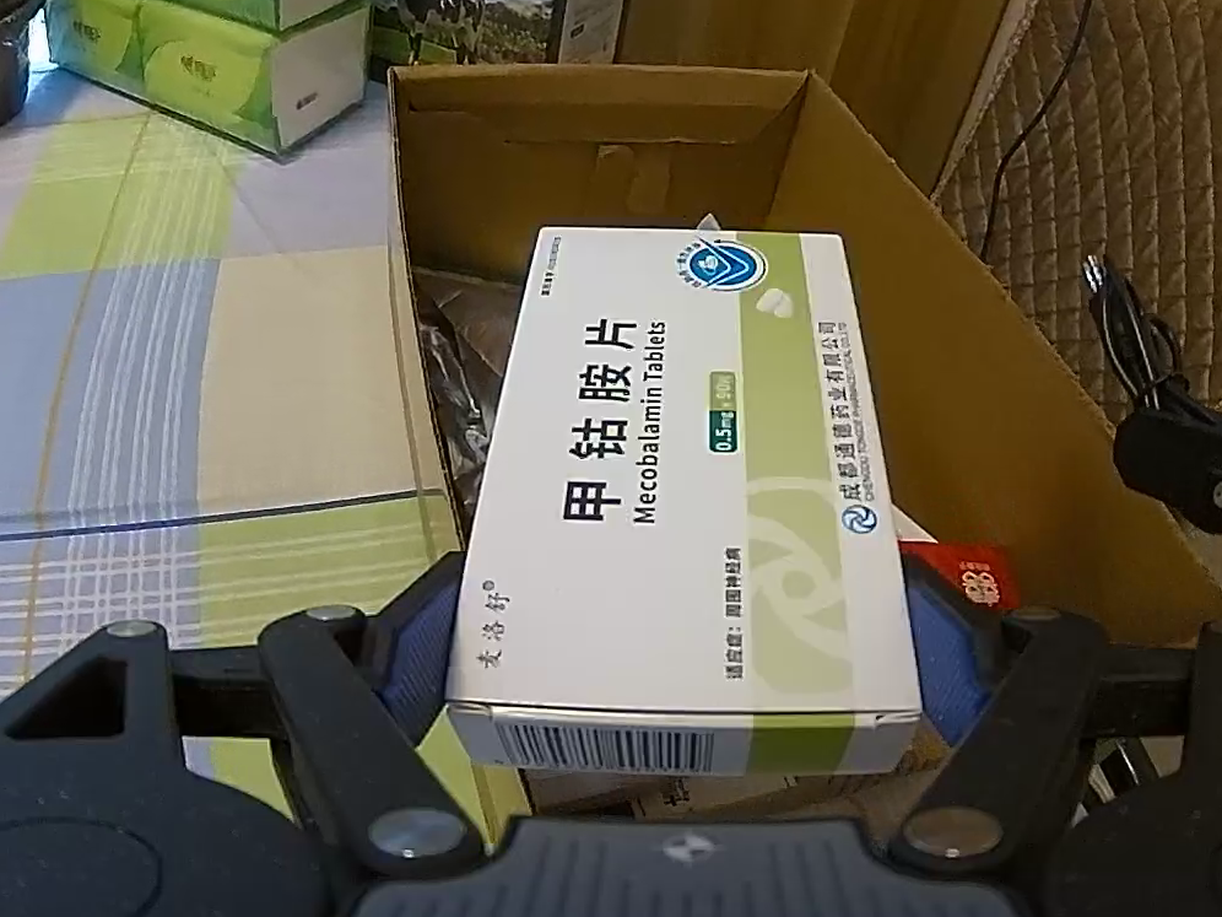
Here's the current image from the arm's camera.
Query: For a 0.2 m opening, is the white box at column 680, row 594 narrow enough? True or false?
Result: True
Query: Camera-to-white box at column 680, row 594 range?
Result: I'd estimate 0.135 m.
